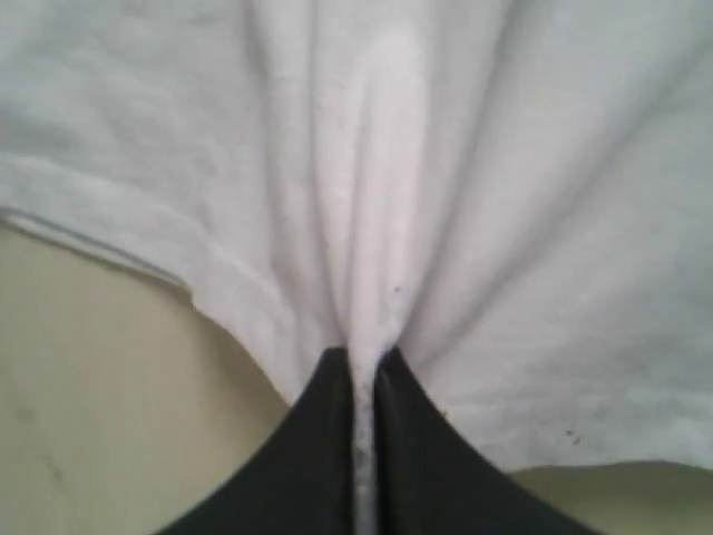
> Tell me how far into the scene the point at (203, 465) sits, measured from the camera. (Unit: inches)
Maybe 8.6 inches.
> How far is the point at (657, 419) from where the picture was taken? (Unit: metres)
Approximately 0.150 metres.
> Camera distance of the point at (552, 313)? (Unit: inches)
I'd say 6.0 inches.
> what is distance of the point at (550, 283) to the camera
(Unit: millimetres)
Somewhere near 154 millimetres.
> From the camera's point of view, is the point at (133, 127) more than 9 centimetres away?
yes
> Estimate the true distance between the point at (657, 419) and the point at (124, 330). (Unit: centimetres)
Approximately 18.1 centimetres.
